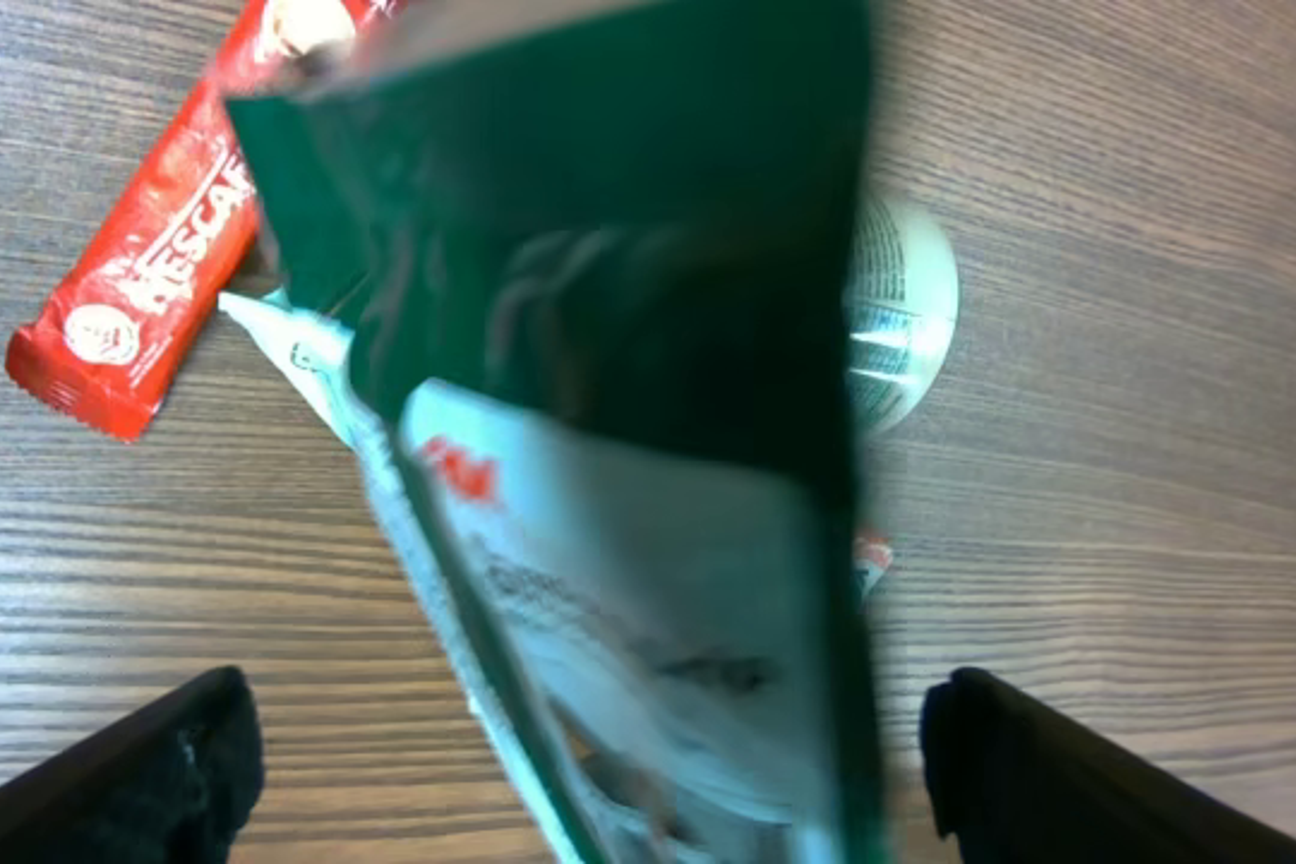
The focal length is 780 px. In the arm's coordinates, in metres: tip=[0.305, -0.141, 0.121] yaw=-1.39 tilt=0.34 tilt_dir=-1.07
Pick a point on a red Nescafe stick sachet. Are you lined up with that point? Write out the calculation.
Red Nescafe stick sachet: at (97, 356)
Spot straight below the gripper: (441, 392)
Gap right in the picture ≈ -0.079 m
Gap up in the picture ≈ 0.019 m
Picture right, in the arm's axes = (cos(yaw), sin(yaw)) = (cos(-1.39), sin(-1.39)) = (0.180, -0.984)
Picture up, in the arm's axes = (-sin(yaw), cos(yaw)) = (0.984, 0.180)
Move = gap right × picture right + gap up × picture up = -0.079 × (0.180, -0.984) + 0.019 × (0.984, 0.180) = (0.004, 0.081) m
New position = tip + move = (0.305, -0.141) + (0.004, 0.081) = (0.309, -0.060) m
Length of the move = √(0.004² + 0.081²) = 0.081 m
Lined up (within 0.02 m)? 0.081 ≥ 0.02, so no
